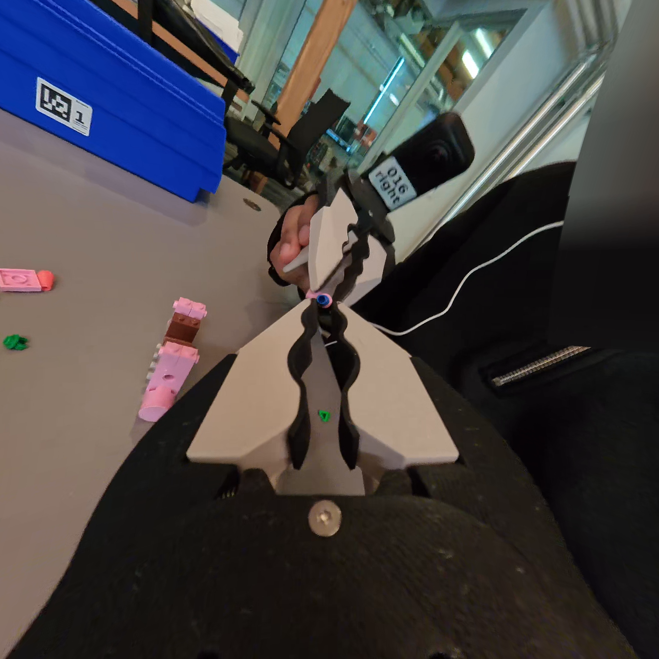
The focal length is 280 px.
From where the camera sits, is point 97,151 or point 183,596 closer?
point 183,596

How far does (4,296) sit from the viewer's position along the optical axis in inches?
6.17

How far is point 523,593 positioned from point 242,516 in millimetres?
46

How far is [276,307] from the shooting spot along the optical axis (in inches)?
12.54

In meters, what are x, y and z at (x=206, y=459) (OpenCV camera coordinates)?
(-0.028, 0.030, 0.064)

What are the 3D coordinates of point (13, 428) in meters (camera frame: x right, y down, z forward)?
(-0.140, 0.044, 0.122)

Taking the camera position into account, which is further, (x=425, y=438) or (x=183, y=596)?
(x=425, y=438)

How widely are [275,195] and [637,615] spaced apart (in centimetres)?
348.7

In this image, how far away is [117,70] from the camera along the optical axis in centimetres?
25.9

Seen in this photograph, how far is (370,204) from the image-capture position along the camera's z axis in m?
0.237

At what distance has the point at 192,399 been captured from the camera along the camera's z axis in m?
0.078

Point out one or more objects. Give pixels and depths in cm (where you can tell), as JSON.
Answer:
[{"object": "grey table", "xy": [107, 249], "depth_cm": 22.5}, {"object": "blue pin", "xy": [322, 300]}, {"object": "blue bin", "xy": [125, 92], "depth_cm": 27.2}]

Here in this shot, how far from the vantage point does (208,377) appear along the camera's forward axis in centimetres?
8.6

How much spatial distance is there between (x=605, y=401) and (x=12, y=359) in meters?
0.334

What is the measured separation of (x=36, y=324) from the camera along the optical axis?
0.512ft

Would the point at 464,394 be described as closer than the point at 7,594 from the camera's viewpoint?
No

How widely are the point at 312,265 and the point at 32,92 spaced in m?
0.345

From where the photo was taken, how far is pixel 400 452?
2.57 inches
